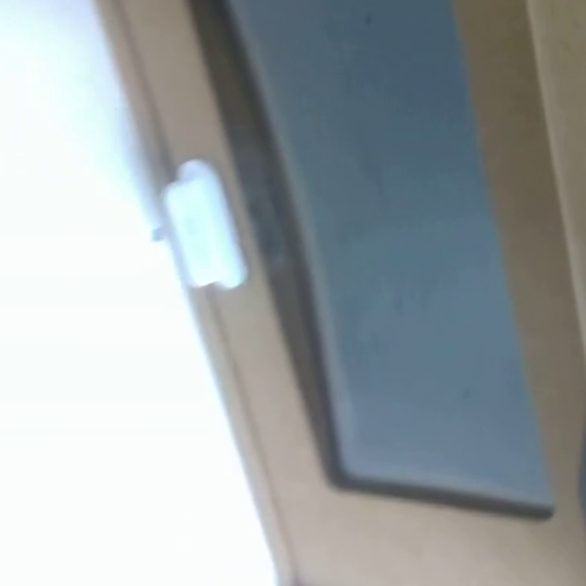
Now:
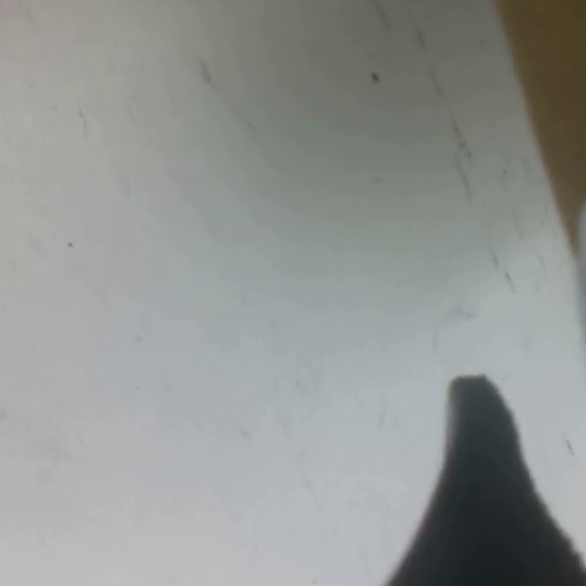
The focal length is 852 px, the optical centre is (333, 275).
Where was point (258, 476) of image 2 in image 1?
out of view
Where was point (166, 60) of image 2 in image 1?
out of view
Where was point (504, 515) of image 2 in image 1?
on the gripper
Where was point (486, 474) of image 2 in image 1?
on the gripper
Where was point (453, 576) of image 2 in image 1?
on the gripper
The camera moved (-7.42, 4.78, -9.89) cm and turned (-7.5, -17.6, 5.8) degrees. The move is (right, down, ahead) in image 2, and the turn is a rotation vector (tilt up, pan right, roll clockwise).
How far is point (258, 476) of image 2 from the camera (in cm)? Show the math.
Same point in image 1: out of view, so can't triangulate
Estimated depth: about 27.2 cm
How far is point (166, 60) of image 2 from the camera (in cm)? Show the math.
Same point in image 1: out of view, so can't triangulate
Estimated depth: about 25.5 cm
